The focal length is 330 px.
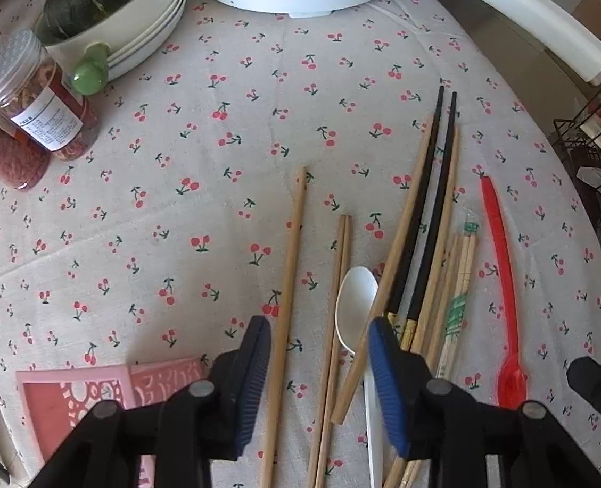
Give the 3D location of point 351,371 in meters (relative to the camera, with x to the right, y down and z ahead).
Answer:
(0.030, 0.077, 0.184)

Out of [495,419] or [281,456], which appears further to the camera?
[281,456]

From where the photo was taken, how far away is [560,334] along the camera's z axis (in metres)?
0.193

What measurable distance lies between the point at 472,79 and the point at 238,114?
0.214 meters

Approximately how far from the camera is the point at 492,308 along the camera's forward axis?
0.665 ft

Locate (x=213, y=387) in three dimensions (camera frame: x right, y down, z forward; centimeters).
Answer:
(-2.3, 3.8, 7.9)

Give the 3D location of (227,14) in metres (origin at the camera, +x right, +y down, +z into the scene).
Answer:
(-0.077, -0.230, 0.264)

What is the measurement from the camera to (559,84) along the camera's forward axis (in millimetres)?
620

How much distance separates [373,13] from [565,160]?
1.111ft

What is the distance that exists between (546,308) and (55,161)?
44.0cm

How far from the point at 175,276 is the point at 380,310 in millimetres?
138

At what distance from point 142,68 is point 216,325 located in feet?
0.799

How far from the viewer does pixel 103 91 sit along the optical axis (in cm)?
24.8

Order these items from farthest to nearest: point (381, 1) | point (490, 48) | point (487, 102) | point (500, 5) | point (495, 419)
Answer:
point (490, 48) > point (381, 1) > point (487, 102) > point (500, 5) > point (495, 419)

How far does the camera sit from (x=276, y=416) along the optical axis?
18.9 cm

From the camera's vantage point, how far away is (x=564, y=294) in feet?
0.654

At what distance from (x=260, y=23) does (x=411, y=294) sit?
0.276 m

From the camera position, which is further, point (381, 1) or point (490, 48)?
point (490, 48)

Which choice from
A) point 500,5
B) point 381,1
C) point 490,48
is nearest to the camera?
point 500,5

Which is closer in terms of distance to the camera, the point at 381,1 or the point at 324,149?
the point at 324,149

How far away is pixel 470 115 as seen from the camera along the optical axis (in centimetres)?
23.8

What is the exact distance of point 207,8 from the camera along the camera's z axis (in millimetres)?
267

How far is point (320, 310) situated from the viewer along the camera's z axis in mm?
208
